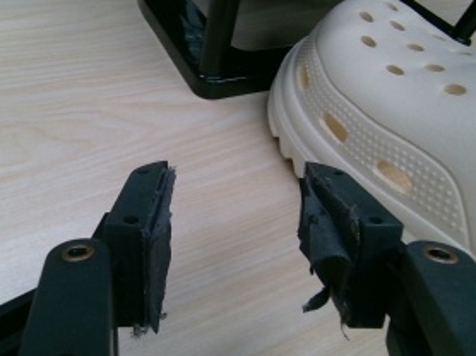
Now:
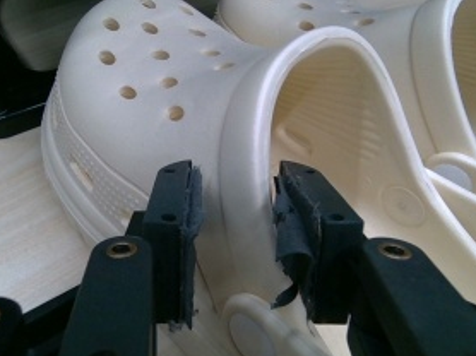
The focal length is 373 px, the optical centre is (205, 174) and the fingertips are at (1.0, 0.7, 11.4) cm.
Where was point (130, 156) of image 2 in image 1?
[407, 117]
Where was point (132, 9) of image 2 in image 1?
[380, 8]
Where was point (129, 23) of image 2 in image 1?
[380, 18]
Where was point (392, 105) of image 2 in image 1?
out of view
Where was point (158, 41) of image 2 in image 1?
[408, 37]
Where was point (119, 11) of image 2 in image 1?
[369, 7]
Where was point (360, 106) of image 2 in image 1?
out of view
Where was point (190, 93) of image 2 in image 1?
[467, 76]
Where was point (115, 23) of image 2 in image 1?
[369, 16]
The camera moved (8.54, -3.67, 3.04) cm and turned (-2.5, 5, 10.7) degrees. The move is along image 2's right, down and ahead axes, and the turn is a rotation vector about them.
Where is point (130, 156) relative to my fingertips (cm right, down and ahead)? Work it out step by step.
Same point in image 1: (407, 117)
Lens distortion: small
With the camera's turn undone = (407, 117) rotated by (2.5, -5, -10.7) degrees = (354, 70)
Disparity in x = 354 − 130 = 224 px
Pixels from centre = 354 − 205 = 149 px
Depth = (focal length × move right − pixels from centre × move ahead) ÷ disparity = (373 × 8.54 − 149 × 3.04) ÷ 224 = (3185.42 − 452.96) ÷ 224 = 2732.46 ÷ 224 = 12.2 cm
Right of the camera = (x − centre x) × depth ÷ focal length = (130 − 205) × 12.2 ÷ 373 = -2.5 cm
Down from the camera = (y − centre y) × depth ÷ focal length = (156 − 174) × 12.2 ÷ 373 = -0.6 cm
From the fingertips = (right, down, depth) − fingertips = (-2.5, -0.6, 12.2) − (1.0, 0.7, 11.4) = (-3.5, -1.3, 0.8) cm
Would the fingertips close on that exact spot? maybe
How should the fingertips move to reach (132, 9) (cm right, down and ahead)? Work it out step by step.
Same point in image 1: (380, 8)
Lens distortion: small
With the camera's turn undone = (380, 8) rotated by (2.5, -5, -10.7) degrees = (311, -33)
Disparity in x = 311 − 132 = 179 px
Pixels from centre = 311 − 205 = 106 px
Depth = (focal length × move right − pixels from centre × move ahead) ÷ disparity = (373 × 8.54 − 106 × 3.04) ÷ 179 = (3185.42 − 322.24) ÷ 179 = 2863.18 ÷ 179 = 16.0 cm
Right of the camera = (x − centre x) × depth ÷ focal length = (132 − 205) × 16.0 ÷ 373 = -3.1 cm
Down from the camera = (y − centre y) × depth ÷ focal length = (9 − 174) × 16.0 ÷ 373 = -7.1 cm
From the fingertips = (right, down, depth) − fingertips = (-3.1, -7.1, 16.0) − (1.0, 0.7, 11.4) = (-4.1, -7.8, 4.6) cm
Would the fingertips close on that exact spot? no
